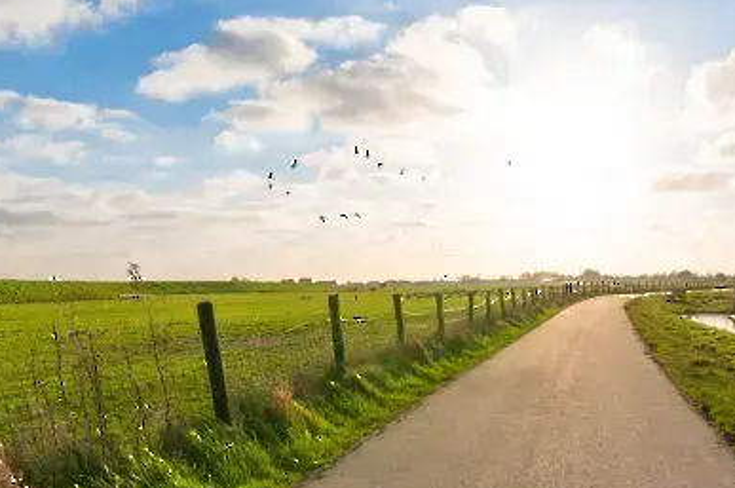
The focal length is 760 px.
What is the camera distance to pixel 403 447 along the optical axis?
10960mm

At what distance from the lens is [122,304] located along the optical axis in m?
76.6

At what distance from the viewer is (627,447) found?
10.2m

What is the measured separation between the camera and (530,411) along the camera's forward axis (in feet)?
43.9

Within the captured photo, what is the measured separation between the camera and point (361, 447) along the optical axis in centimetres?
1120

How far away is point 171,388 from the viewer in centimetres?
1817

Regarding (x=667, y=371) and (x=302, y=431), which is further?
(x=667, y=371)

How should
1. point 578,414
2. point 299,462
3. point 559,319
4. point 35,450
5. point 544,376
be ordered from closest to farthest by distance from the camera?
point 35,450 → point 299,462 → point 578,414 → point 544,376 → point 559,319

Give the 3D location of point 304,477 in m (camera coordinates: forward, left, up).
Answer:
(9.61, 0.75, -2.93)

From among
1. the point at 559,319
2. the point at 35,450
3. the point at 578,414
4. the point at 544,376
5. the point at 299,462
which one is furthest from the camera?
the point at 559,319

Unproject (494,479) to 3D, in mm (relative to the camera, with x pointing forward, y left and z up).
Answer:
(8814, -1511, -2792)

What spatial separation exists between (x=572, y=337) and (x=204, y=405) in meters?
19.2

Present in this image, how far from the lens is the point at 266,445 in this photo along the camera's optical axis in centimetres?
1051

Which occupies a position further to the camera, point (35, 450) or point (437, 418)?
point (437, 418)

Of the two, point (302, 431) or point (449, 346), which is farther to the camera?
point (449, 346)

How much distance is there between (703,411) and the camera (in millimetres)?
13220

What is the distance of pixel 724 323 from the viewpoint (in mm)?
44615

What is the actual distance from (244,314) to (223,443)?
4675cm

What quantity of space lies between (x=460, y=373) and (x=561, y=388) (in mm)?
3841

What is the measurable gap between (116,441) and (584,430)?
21.9 feet

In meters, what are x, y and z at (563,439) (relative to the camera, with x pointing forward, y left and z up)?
(10.90, -2.89, -2.90)

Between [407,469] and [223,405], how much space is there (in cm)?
288

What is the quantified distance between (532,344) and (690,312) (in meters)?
36.7
